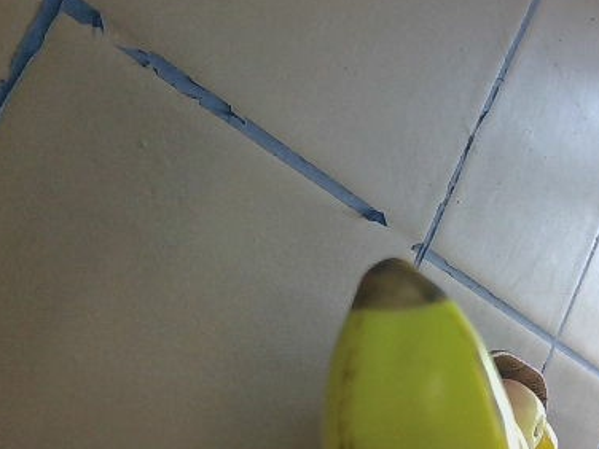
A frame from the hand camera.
What distance is point x=239, y=397 from the camera at in millimetres?
531 mm
Estimate the camera's range to point x=292, y=324. Measure in millimetres.
551 mm
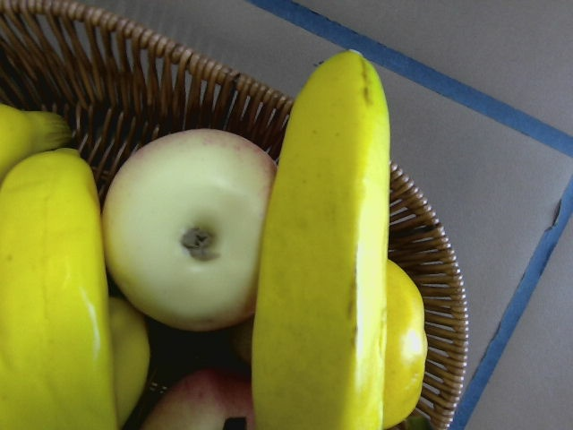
What distance is point x=88, y=365 from the camera at in millimetres?
128 mm
Estimate the camera's range to point x=428, y=296. Measure in millimetres.
195 mm
